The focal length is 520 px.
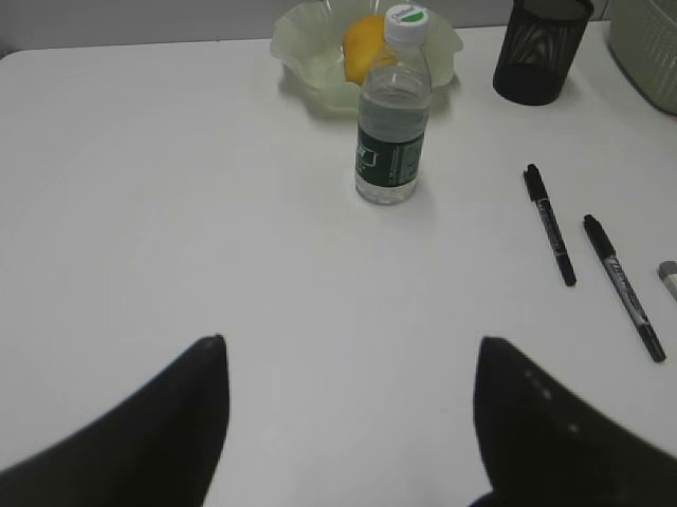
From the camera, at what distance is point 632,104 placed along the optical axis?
607 millimetres

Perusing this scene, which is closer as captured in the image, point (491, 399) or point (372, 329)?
point (491, 399)

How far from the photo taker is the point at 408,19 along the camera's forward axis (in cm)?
37.5

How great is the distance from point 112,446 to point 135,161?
489mm

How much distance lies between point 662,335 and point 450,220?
0.619ft

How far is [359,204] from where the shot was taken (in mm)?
490

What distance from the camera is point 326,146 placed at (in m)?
0.544

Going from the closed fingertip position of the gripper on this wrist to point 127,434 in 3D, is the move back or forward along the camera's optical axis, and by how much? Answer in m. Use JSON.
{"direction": "back", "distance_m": 0.041}

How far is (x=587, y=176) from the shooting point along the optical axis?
0.523 metres

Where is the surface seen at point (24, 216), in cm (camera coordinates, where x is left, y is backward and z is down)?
(28.1, -47.0, -1.7)

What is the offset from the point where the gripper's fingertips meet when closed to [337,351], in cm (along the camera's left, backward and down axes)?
(0.3, -27.0, 5.2)

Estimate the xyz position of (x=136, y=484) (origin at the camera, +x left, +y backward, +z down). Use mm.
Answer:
(28, -73, 35)

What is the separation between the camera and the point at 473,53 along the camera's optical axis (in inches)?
26.45

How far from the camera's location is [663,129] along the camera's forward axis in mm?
577

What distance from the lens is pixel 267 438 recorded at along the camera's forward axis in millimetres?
347

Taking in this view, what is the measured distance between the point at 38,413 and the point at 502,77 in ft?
1.816

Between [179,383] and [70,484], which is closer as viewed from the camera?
[70,484]

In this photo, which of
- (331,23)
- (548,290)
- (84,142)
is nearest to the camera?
(548,290)

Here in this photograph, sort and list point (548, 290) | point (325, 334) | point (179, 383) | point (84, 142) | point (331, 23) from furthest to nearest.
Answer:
1. point (331, 23)
2. point (84, 142)
3. point (548, 290)
4. point (325, 334)
5. point (179, 383)

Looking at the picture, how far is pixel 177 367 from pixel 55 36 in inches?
26.85

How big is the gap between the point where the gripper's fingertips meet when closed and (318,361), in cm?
27.1

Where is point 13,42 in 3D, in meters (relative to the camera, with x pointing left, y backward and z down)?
(0.397, -0.640, -0.235)

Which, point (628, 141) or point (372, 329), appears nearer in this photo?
point (372, 329)

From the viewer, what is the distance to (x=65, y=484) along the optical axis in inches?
2.55

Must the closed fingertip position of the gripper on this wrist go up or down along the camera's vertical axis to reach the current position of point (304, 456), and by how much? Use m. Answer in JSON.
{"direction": "down", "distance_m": 0.109}

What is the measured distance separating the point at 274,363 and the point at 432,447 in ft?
0.405

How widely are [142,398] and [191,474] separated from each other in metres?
0.019
